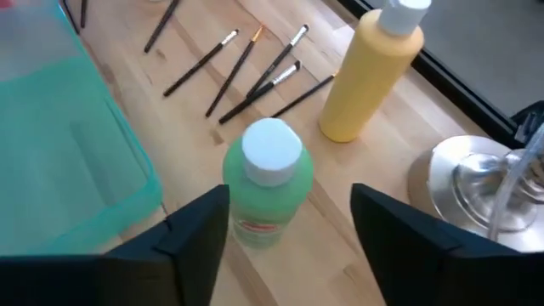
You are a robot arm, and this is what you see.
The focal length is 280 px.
What would you say the width of the white cap at (270, 141) is? (Unit: millimetres) Number only.
25
Distance from the white cap at (270, 141) to the green bottle at (267, 162)? (Unit: millimetres) Number only.
10
Say the depth of the green bottle at (267, 162). (Unit: millimetres) Number only.
119
